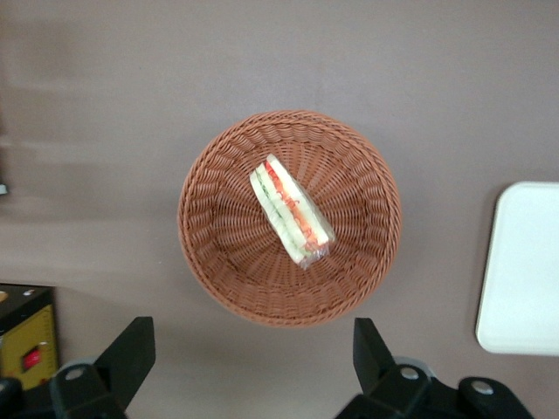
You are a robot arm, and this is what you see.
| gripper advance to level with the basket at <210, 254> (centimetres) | 31.5 |
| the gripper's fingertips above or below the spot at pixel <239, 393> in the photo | above |
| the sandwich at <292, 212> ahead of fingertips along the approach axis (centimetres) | 23.6 |
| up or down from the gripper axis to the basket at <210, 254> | down |
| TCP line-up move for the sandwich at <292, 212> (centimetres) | right 2.5 and up 1.5 |
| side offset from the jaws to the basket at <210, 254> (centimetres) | left 8.7 |
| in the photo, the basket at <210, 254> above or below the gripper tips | above |
